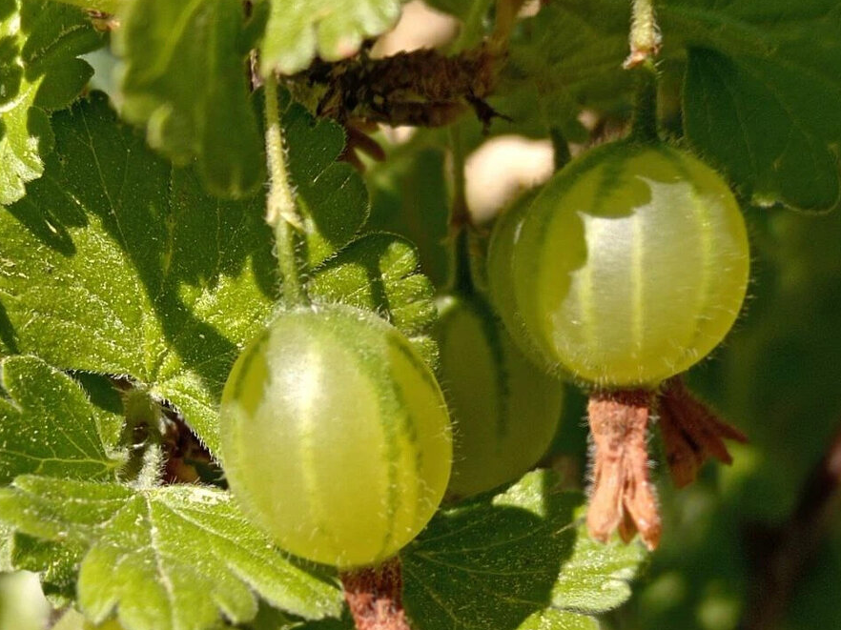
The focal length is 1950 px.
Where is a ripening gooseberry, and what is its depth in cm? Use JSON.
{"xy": [337, 436], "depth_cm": 12.1}
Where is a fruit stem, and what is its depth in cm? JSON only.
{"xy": [281, 199], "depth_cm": 12.5}
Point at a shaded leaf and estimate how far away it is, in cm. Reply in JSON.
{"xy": [163, 555], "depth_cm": 12.5}
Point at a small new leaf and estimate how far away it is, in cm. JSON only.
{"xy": [167, 263], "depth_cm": 13.9}
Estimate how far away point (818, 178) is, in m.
0.143
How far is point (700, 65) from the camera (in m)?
0.145
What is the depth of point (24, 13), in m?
0.140
